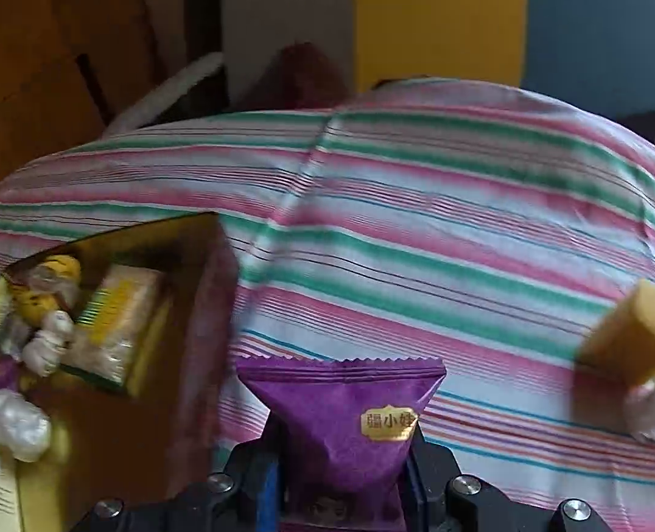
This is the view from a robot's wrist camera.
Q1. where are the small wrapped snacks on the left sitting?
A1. They're inside the open box, which is on the striped cloth.

Q2. Report the depth value at the point located at 344,424. Use centimetres. Answer in a sentence.
A2. The distance between the camera and the point located at 344,424 comes out to 8.9 cm.

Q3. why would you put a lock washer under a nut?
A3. It helps keep the nut from working loose under vibration.

Q4. dist the surface at 241,305 to the surface at 584,220? Use centimetres. Answer in a sentence.
A4. Measured in 3D, the distance from the surface at 241,305 to the surface at 584,220 is 31.0 cm.

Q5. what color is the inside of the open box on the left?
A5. The inside of the box is a shiny gold.

Q6. Length of the straight line joining the point located at 344,424 and the surface at 604,386? Use centimetres. Answer in a sentence.
A6. A string stretched from the point located at 344,424 to the surface at 604,386 would measure 20.9 cm.

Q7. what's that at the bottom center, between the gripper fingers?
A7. a small sealed snack packet

